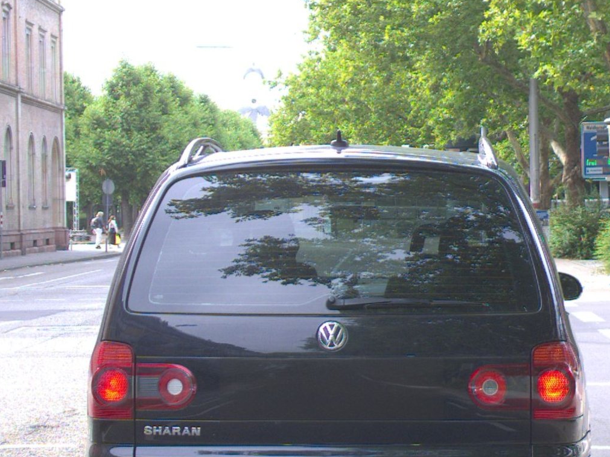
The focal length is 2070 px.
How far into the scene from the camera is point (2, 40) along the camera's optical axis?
68.8 m

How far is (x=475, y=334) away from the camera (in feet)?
21.2

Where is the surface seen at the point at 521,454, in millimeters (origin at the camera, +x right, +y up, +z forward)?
(677, -704, 6449)

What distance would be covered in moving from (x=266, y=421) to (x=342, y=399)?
0.82 ft

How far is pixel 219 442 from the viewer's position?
651 centimetres

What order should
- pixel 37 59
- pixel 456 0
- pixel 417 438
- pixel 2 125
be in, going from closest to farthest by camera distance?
pixel 417 438 → pixel 456 0 → pixel 2 125 → pixel 37 59

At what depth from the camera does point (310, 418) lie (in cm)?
646

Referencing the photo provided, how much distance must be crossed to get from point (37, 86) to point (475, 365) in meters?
68.6

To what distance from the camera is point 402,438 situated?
645cm

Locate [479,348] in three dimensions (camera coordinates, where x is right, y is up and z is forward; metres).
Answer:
(0.55, -0.38, 6.48)

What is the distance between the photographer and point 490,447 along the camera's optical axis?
6461mm

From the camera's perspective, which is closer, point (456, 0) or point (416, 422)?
point (416, 422)

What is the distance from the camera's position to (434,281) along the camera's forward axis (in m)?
6.53

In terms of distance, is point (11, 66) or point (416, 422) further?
point (11, 66)

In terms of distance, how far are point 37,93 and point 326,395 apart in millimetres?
69247

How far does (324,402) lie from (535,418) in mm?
666

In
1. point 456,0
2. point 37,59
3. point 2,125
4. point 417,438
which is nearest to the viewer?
point 417,438

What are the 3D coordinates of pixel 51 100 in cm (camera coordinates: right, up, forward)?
(-970, 488, 7957)

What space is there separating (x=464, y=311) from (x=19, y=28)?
66.1 metres

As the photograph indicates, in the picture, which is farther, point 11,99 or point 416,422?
point 11,99

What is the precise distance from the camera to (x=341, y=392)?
652 cm

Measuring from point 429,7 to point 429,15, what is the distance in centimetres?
604

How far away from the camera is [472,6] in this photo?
64.0m
